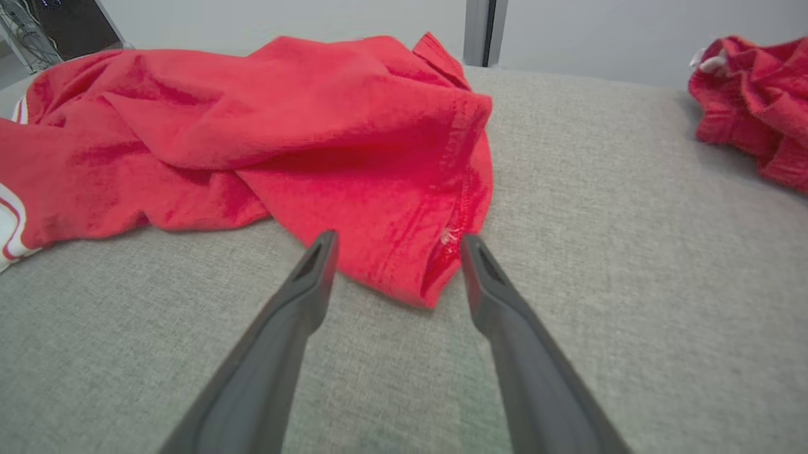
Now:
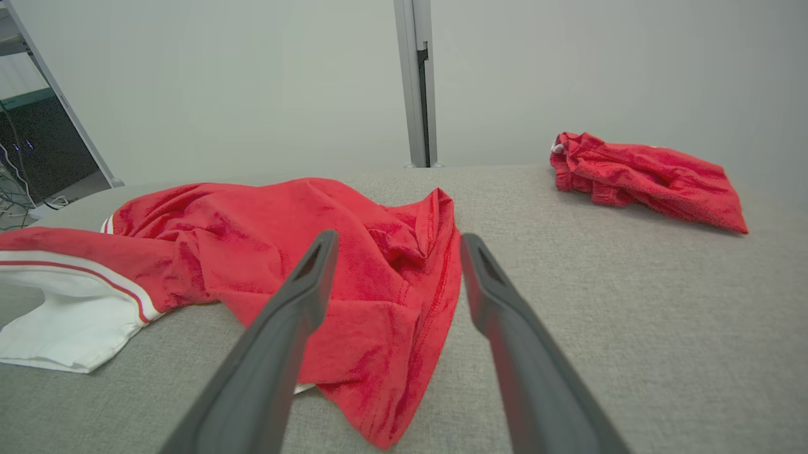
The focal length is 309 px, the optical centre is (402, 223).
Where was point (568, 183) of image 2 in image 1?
[724, 131]
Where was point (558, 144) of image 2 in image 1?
[712, 56]
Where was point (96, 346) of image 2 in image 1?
out of view
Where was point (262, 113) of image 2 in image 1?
out of view
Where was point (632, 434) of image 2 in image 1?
out of view
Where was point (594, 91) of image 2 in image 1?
out of view
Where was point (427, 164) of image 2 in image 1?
[483, 62]
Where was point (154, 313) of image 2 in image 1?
[22, 249]
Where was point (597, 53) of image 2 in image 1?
out of view
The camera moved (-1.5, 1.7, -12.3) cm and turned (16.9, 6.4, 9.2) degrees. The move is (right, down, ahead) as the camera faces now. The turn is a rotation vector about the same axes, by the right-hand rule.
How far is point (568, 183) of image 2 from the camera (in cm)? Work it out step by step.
Match in image 1: (724, 131)
Lens distortion: too large to triangulate
Depth by eye: about 33.1 cm
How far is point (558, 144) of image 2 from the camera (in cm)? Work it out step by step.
Match in image 1: (712, 56)
Lens distortion: too large to triangulate
Depth by eye: about 39.1 cm
